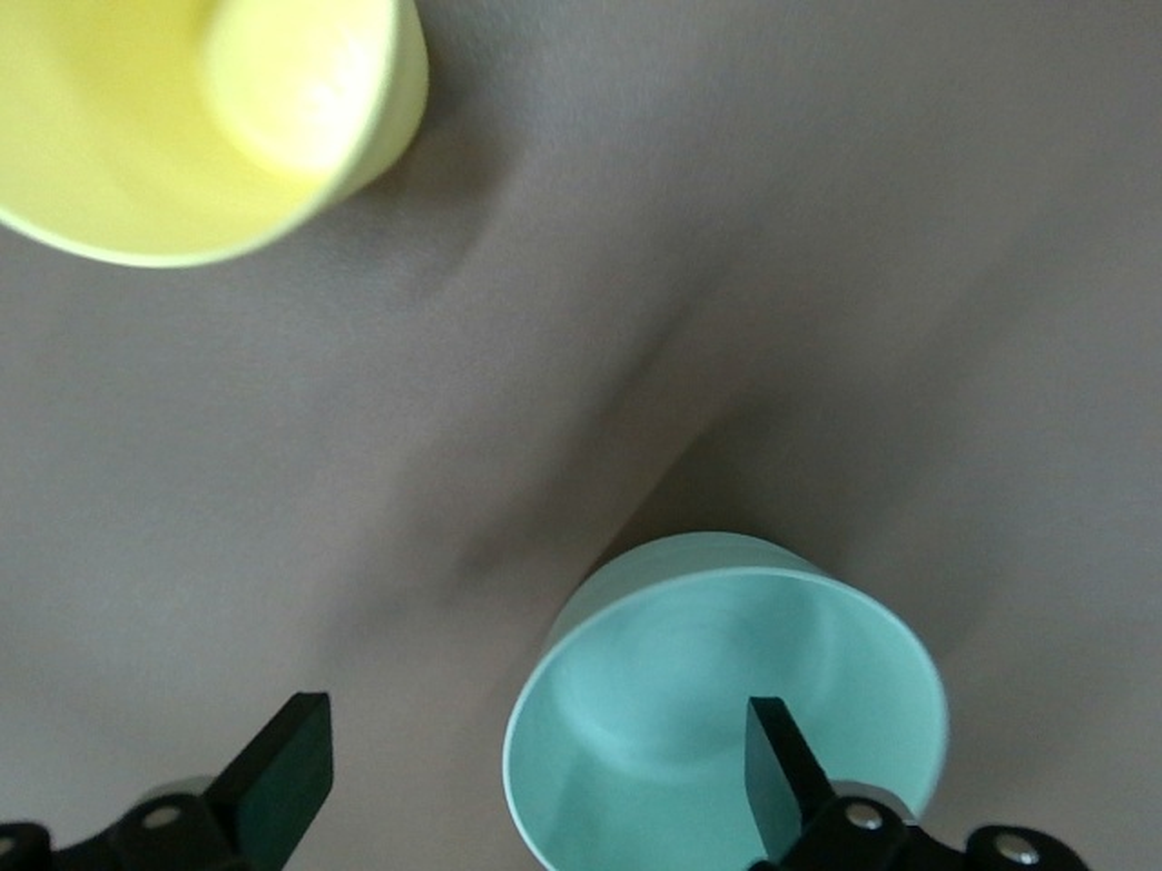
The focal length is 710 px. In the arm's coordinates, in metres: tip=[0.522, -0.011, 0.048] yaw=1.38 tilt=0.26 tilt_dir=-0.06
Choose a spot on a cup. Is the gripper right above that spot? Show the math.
Cup: at (696, 625)
Spot straight below the gripper: (544, 629)
Offset right in the image ≈ 0.046 m
Offset up in the image ≈ -0.012 m
Image right, in the arm's axes = (cos(yaw), sin(yaw)) = (cos(1.38), sin(1.38)) = (0.190, 0.982)
Image up, in the arm's axes = (-sin(yaw), cos(yaw)) = (-0.982, 0.190)
Move = offset right * image right + offset up * image up = 0.046 * (0.190, 0.982) + (-0.012) * (-0.982, 0.190) = (0.021, 0.043) m
New position = tip + move = (0.522, -0.011) + (0.021, 0.043) = (0.543, 0.032) m
Distance to move = sqrt(0.021^2 + 0.043^2) = 0.048 m
Lined up (within 0.02 m)? 0.048 >= 0.02, so no
